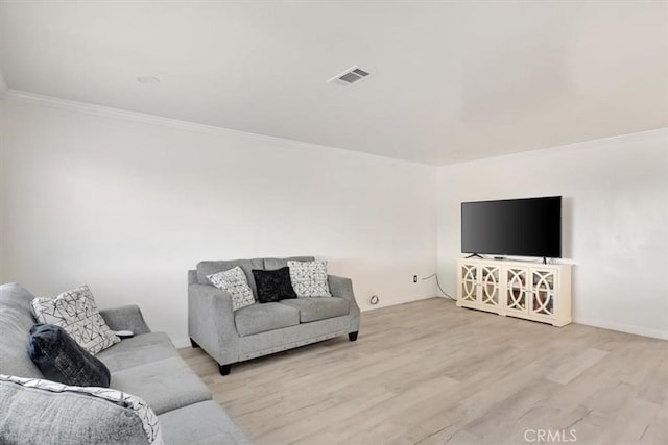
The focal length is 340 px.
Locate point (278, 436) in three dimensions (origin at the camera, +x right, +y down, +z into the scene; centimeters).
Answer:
(-33, 128, 206)

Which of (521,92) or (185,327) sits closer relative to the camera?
(521,92)

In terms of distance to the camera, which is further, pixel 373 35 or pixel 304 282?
pixel 304 282

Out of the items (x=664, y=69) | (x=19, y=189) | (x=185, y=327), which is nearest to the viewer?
(x=664, y=69)

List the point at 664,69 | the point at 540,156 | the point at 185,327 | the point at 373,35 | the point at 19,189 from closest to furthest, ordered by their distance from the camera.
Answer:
1. the point at 373,35
2. the point at 664,69
3. the point at 19,189
4. the point at 185,327
5. the point at 540,156

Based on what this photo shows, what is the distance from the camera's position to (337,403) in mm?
2412

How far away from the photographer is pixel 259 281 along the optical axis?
3.57 m

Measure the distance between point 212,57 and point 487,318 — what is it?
4.45 meters

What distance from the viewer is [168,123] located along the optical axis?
3512 millimetres

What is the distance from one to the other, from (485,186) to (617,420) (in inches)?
149

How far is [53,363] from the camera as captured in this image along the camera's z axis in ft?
4.16

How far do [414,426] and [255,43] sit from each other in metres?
2.54

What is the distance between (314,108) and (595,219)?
377 cm

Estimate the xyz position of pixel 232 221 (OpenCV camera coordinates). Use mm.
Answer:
(-1162, -12, 3932)

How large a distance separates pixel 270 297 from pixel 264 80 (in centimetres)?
207

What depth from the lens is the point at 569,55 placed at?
7.23 feet

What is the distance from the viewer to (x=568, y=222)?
179 inches

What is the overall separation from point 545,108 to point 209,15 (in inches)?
116

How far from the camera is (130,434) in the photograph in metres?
0.70

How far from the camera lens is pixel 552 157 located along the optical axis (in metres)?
4.68

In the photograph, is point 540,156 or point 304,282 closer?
point 304,282

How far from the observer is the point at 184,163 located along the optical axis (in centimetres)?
362

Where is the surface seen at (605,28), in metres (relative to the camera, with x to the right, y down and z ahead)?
(1.50, -1.07, 1.91)
